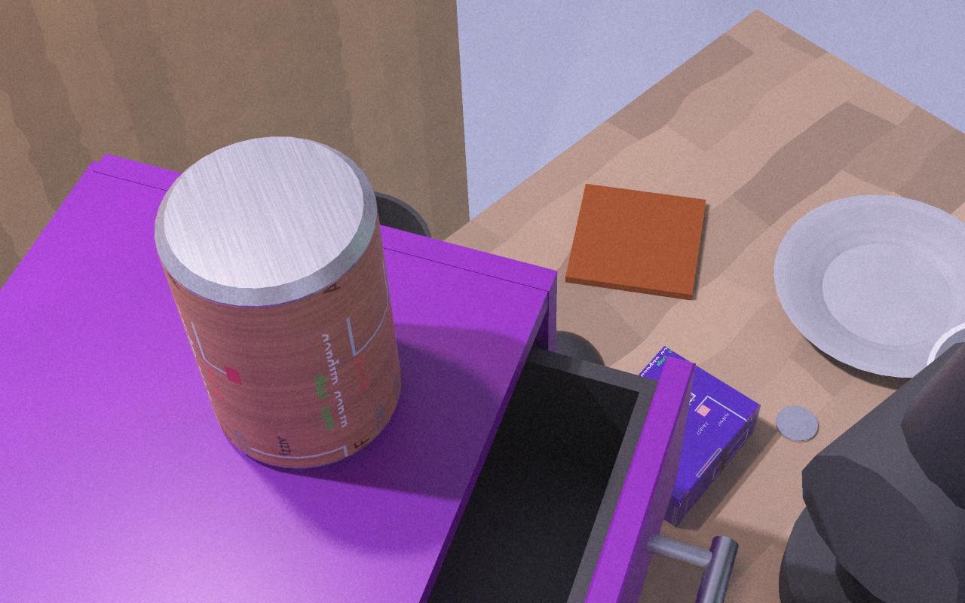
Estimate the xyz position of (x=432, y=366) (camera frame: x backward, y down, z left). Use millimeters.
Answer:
(-540, 26, 20)

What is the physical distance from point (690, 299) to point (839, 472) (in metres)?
0.261

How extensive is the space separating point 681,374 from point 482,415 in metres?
0.086

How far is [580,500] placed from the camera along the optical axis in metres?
0.621

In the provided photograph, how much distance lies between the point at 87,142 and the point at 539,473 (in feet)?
2.042

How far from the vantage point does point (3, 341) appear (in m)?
0.554

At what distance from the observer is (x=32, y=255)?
581 millimetres

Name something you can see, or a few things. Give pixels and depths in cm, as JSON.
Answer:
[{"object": "coin", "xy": [796, 423], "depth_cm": 78.4}, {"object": "plate", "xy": [874, 280], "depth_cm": 84.2}]

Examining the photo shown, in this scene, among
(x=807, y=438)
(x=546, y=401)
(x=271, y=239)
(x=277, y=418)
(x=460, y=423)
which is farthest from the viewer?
(x=807, y=438)

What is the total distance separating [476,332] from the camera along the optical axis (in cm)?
54.9

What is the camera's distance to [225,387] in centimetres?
47.5

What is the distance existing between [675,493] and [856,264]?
0.718 ft

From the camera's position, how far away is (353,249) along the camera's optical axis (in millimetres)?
437

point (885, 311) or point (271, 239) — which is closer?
point (271, 239)

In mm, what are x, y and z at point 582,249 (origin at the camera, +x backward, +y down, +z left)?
(-862, -33, -64)

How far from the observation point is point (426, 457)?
0.515 metres

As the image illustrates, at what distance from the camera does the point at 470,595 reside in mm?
595

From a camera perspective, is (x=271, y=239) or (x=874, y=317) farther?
(x=874, y=317)
